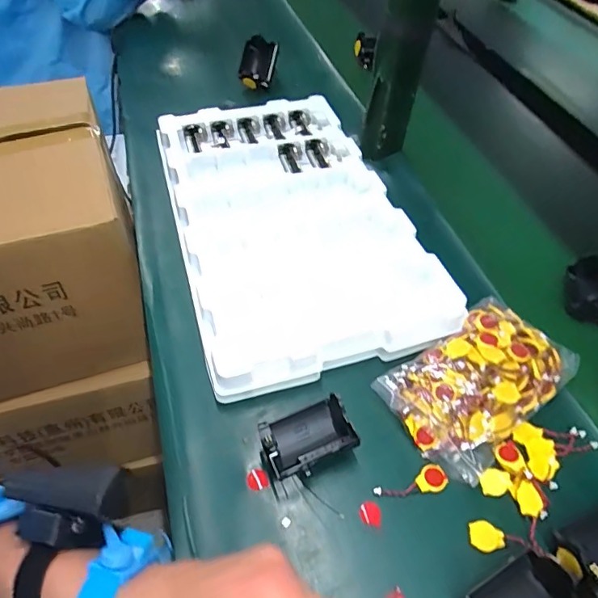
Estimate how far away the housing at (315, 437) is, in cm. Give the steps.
Opposite edges: (262, 459), (350, 422)
True span: about 7.7 cm
Span in pixels = sqrt((350 - 262)^2 + (459 - 422)^2) = 95 px
Focal length: about 470 px
Distance = focal length * true span / span in pixels = 470 * 7.7 / 95 = 38.1 cm
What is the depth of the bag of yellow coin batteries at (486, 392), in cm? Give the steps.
Opposite edges: (535, 327), (421, 455)
True span: about 15.4 cm
Span in pixels = sqrt((535 - 421)^2 + (455 - 327)^2) = 171 px
Distance = focal length * true span / span in pixels = 470 * 15.4 / 171 = 42.3 cm
